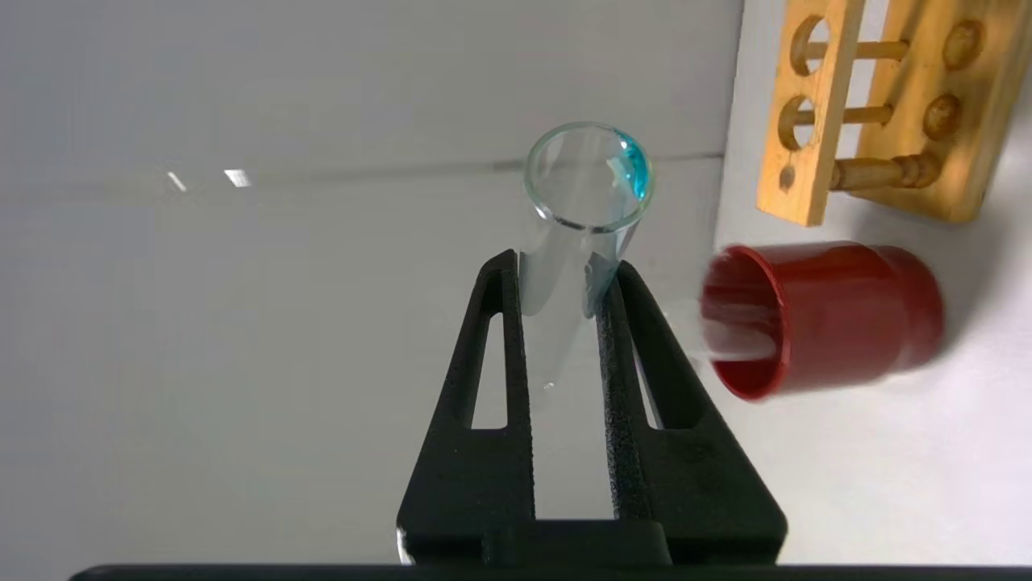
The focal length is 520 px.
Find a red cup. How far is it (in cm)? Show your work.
Location: (838, 315)
Endpoints: (812, 243), (835, 386)
Apparent size = √((835 - 812)² + (386 - 243)²) = 145 px
Physical size ≈ 7.2 cm
Distance from the camera = focal length · physical size / apparent size = 520 · 7.2 / 145 = 25.8 cm
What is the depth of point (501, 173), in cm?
41.7
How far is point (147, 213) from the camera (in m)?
0.389
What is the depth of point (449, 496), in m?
0.073
